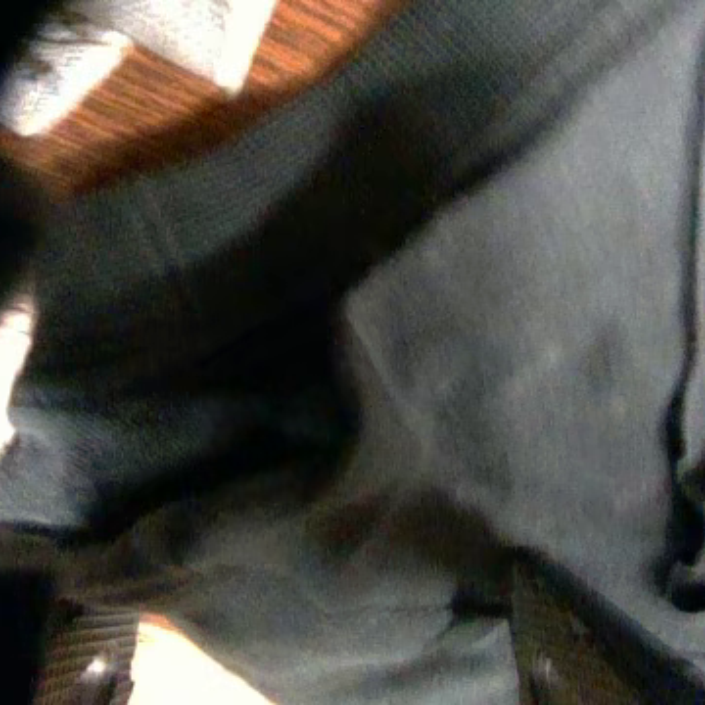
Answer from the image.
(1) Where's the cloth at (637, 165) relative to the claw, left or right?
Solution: Right
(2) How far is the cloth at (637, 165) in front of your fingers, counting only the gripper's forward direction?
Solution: Around 27 mm
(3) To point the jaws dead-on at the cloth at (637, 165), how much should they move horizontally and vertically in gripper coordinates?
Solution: Right 48 mm, then up 56 mm
